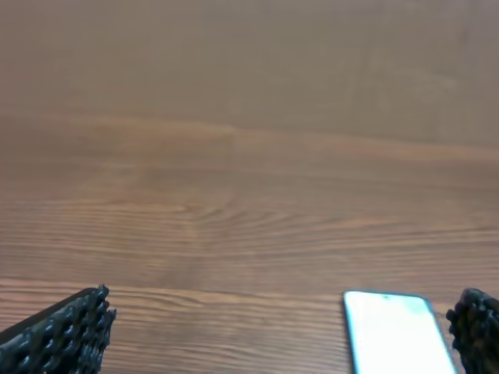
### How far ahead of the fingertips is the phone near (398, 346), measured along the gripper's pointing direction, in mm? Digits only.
109

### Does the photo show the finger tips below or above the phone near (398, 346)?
above

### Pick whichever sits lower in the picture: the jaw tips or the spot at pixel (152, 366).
the spot at pixel (152, 366)

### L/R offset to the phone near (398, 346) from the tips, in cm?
9.9 right

